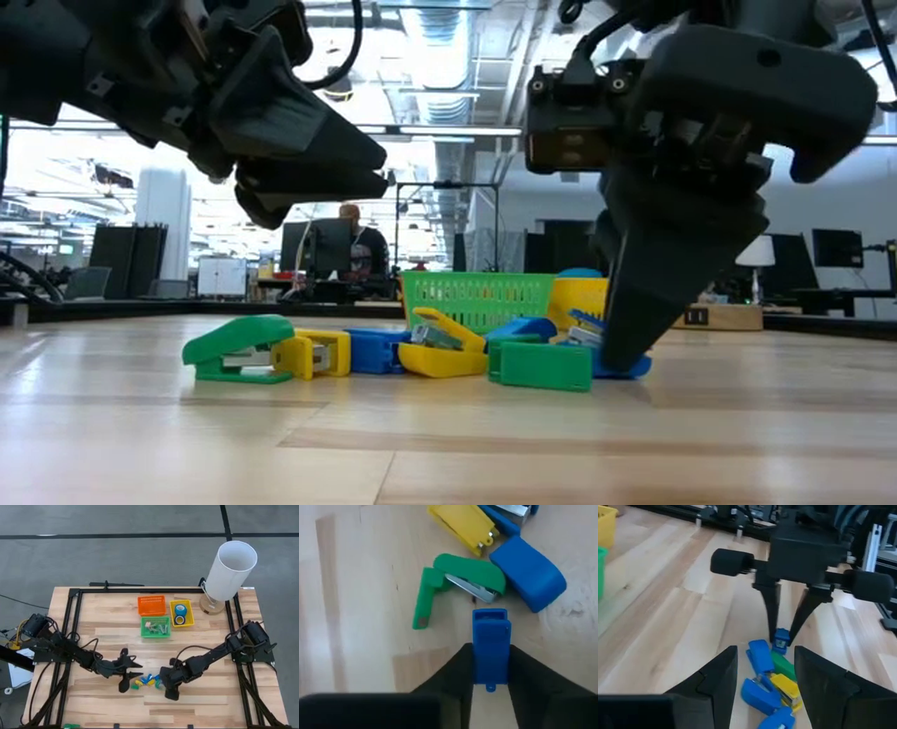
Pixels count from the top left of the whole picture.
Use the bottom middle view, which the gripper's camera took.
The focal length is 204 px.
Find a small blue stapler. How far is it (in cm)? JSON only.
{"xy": [491, 639], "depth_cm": 8.6}
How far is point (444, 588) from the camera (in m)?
0.10
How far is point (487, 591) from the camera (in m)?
0.10
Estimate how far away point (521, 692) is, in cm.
7.9
